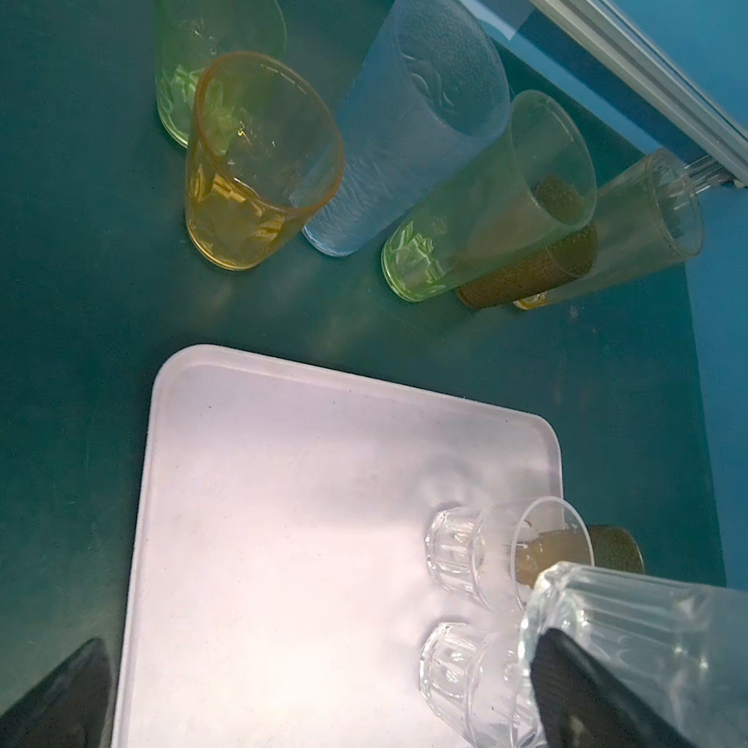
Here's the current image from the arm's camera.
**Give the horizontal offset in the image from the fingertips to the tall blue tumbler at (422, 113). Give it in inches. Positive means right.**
2.1

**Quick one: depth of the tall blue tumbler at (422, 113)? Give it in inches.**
8.2

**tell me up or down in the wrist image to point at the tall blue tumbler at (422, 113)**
up

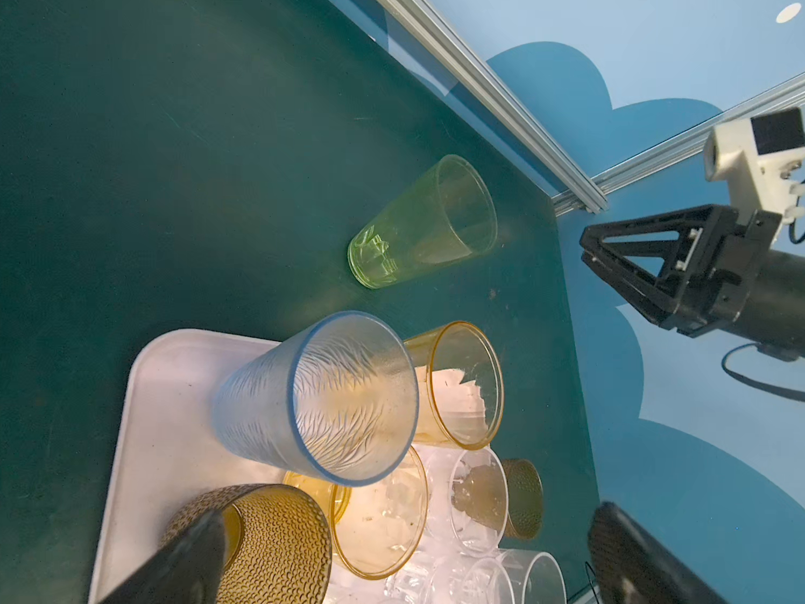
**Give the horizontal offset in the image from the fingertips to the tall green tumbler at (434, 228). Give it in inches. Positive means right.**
1.0

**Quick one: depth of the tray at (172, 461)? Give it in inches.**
9.3

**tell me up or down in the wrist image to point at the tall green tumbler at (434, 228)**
up

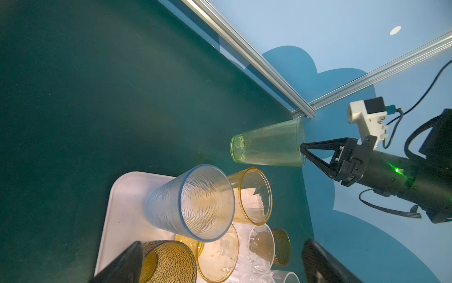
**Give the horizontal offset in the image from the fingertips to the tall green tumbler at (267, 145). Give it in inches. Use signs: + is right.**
3.6

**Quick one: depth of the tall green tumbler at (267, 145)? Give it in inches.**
12.2

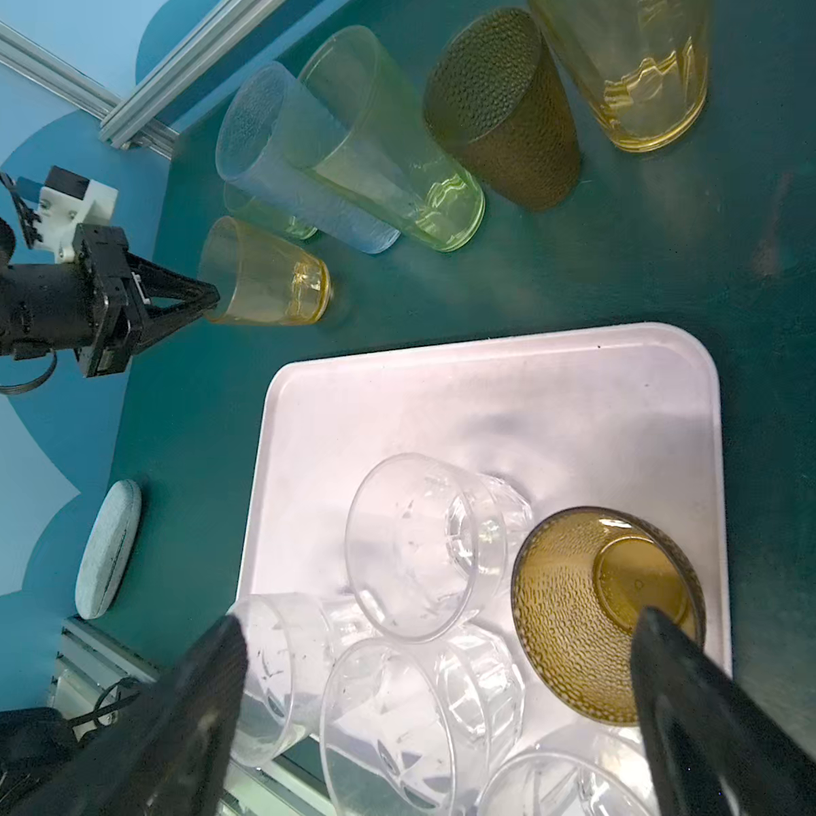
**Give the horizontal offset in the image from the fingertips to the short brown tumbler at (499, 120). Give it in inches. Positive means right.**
1.6

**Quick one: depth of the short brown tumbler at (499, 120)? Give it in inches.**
9.6

